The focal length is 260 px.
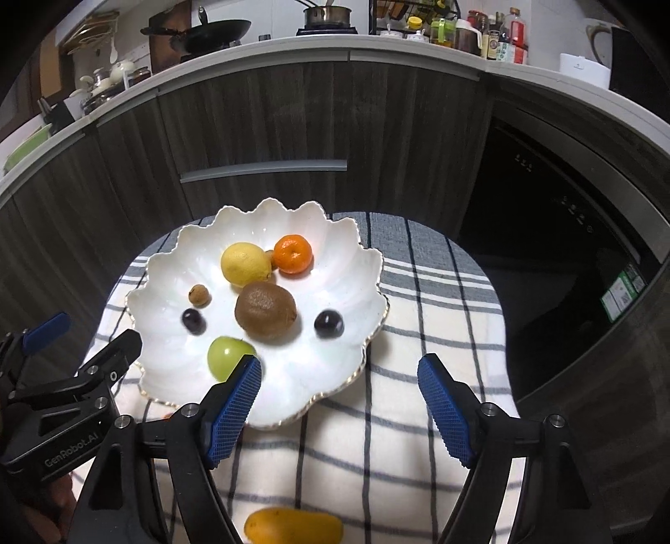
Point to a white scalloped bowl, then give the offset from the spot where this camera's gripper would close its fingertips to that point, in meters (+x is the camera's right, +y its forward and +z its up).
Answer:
(348, 264), offset (0.009, 0.167, 0.064)

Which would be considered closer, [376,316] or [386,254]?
[376,316]

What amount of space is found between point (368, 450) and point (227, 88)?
849 mm

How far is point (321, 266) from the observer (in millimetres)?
322

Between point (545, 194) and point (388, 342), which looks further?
point (545, 194)

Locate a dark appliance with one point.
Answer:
(557, 218)

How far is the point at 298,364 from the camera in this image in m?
0.25

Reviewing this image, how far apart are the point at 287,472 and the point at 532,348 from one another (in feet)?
1.84

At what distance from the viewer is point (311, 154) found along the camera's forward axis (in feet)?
2.28

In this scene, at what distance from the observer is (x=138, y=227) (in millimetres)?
886

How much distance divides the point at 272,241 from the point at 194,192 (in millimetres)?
679

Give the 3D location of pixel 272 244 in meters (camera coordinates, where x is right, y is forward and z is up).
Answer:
(-0.090, 0.338, 0.059)

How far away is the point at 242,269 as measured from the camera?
10.79 inches

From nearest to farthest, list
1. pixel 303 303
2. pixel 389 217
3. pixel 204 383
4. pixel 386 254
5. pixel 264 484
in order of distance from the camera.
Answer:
pixel 264 484 < pixel 204 383 < pixel 303 303 < pixel 386 254 < pixel 389 217

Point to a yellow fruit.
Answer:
[293, 525]

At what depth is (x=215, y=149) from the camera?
2.184 feet

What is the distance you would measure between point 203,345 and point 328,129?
0.65 meters

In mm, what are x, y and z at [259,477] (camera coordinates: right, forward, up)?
(-71, 178, -169)

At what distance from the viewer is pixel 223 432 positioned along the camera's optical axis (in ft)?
0.22

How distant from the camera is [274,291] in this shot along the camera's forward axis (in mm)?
246
